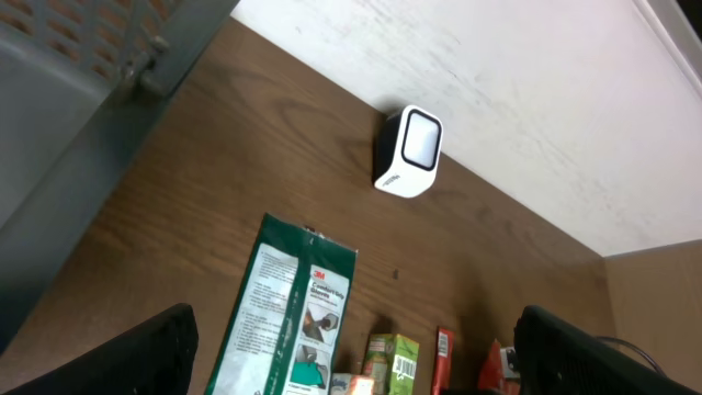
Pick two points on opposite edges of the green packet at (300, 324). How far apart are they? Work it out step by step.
Actual size ≈ 13.1 cm
Edge pixels: (235, 303), (338, 337)
Size in the image = √((338 - 235)² + (337 - 303)²) = 108 px
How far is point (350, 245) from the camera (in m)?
0.502
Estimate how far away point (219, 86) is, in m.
0.460
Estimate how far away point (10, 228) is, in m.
0.095
